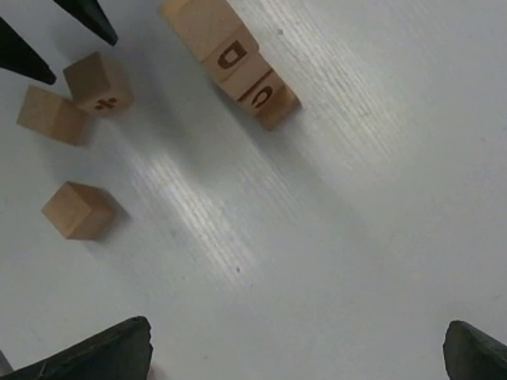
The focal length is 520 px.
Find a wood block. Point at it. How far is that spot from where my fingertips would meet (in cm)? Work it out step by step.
Where the fingertips would meet: at (296, 331), depth: about 14.9 cm
Wood block: at (77, 210), depth: about 35.4 cm
Ahead = object depth - fingertip depth = 35.4 - 14.9 = 20.5 cm
Right of the fingertips: about -15.8 cm
Down from the fingertips: about -5.8 cm
Distance = sqrt(ahead^2 + right^2 + down^2) = sqrt(20.5^2 + (-15.8)^2 + (-5.8)^2) = 26.5 cm
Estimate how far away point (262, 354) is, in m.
0.364
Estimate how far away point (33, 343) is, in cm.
39.6
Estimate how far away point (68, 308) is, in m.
0.390
